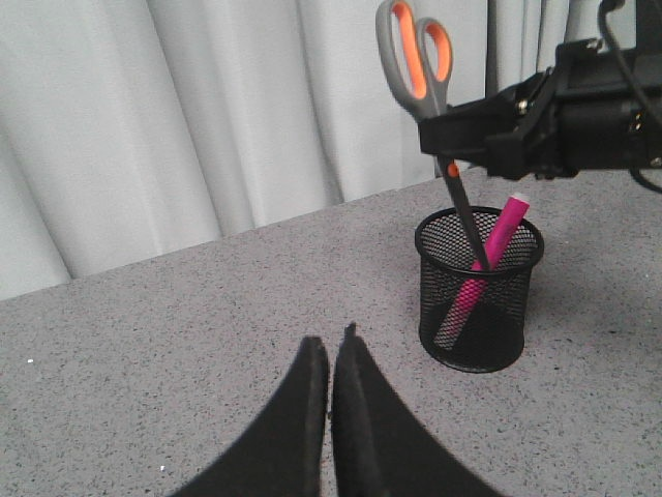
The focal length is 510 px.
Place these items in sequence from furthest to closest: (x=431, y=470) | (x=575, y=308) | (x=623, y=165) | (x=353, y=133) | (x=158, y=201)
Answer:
1. (x=353, y=133)
2. (x=158, y=201)
3. (x=575, y=308)
4. (x=623, y=165)
5. (x=431, y=470)

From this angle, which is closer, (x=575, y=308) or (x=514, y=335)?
(x=514, y=335)

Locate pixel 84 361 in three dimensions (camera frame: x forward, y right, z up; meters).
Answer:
(0.425, -0.204, -0.110)

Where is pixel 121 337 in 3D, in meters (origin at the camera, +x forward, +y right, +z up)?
(0.447, -0.183, -0.095)

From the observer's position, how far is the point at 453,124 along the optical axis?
1.017 ft

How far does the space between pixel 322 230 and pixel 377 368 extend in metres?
0.475

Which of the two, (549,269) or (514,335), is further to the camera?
(549,269)

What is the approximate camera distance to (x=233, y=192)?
0.571 metres

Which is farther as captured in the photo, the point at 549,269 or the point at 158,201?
the point at 158,201

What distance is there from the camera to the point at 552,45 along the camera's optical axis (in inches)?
25.19

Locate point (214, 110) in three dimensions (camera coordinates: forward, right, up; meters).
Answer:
(0.517, -0.118, 0.119)

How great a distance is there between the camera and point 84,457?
1.145 ft

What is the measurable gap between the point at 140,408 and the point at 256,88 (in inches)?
11.90

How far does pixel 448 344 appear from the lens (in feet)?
1.252

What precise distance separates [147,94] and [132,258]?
18.5cm

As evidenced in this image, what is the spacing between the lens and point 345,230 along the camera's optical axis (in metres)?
0.566

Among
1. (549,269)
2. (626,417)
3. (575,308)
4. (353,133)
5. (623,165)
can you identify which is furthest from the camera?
(353,133)

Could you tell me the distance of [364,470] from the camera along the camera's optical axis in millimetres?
66

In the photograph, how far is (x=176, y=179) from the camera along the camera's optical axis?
510mm

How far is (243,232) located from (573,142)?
39.0cm

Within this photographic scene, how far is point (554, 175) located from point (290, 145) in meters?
0.330

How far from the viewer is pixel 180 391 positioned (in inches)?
15.36

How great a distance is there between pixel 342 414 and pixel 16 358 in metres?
0.443
